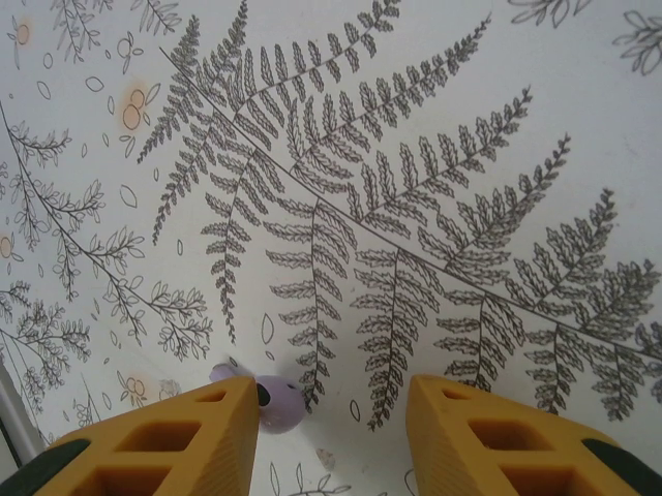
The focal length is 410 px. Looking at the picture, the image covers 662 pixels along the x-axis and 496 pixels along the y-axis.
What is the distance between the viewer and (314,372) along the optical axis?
107mm

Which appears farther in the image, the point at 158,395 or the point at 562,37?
the point at 158,395

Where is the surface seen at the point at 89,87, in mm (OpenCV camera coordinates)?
(-89, -59, 148)

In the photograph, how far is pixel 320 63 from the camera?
0.343 feet

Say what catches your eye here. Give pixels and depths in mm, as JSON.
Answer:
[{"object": "pale purple loose earbud", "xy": [274, 401], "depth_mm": 105}, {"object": "fern-print worktop", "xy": [434, 155], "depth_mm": 92}]

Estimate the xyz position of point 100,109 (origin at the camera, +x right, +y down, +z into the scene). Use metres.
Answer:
(-0.083, -0.050, 0.145)

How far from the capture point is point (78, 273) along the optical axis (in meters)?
0.153

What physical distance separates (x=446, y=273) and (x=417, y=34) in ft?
0.181

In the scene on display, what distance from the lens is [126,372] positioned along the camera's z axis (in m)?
0.141

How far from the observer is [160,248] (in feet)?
0.434

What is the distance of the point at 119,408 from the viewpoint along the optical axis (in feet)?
0.471

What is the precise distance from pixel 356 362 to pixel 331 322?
1.2 centimetres

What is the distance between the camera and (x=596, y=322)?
0.257ft

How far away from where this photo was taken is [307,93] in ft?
0.349

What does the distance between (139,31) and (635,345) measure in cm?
16.3

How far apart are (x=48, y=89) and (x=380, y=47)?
14.0 centimetres

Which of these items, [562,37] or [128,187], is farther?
[128,187]
